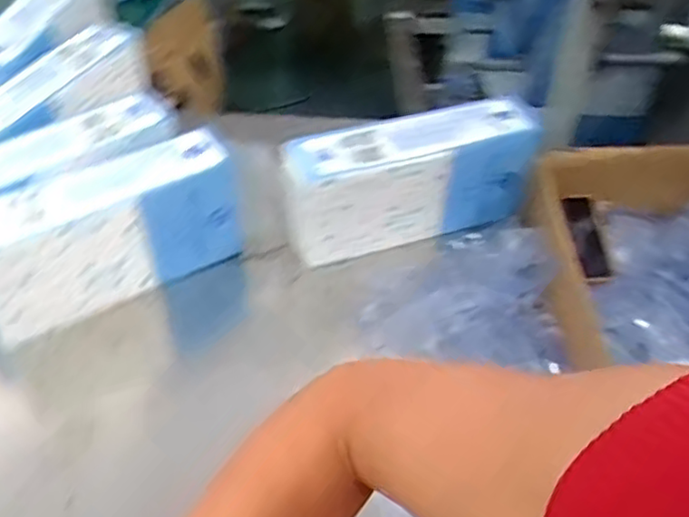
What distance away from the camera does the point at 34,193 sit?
77.7 centimetres

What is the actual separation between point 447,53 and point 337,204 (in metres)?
2.142

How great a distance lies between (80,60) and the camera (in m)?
0.968

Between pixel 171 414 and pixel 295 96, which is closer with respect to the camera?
pixel 171 414

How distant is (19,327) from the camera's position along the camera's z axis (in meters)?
0.792

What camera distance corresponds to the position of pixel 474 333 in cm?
82.1

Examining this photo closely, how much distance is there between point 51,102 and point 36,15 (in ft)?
0.586

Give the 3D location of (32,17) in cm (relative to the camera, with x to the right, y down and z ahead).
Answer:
(-46.1, -35.6, 102.0)

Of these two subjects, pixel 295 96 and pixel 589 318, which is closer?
pixel 589 318

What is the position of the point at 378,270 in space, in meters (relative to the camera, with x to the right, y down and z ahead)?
(0.047, 0.017, 0.949)

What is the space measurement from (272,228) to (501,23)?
64.23 inches

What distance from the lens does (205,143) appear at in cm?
83.7

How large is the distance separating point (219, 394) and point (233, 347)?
62 millimetres

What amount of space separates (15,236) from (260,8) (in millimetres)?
1800

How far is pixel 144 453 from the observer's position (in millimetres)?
858

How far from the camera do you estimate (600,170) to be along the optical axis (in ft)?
3.643

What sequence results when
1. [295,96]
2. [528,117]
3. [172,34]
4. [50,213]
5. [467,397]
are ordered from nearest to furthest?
1. [467,397]
2. [50,213]
3. [528,117]
4. [172,34]
5. [295,96]

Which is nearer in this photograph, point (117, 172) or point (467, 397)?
point (467, 397)

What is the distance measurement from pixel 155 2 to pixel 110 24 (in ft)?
1.166

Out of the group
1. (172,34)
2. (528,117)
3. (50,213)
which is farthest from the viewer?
(172,34)

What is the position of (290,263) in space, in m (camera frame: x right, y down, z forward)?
(-0.074, 0.007, 0.942)

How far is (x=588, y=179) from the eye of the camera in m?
1.115

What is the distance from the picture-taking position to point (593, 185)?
1146mm
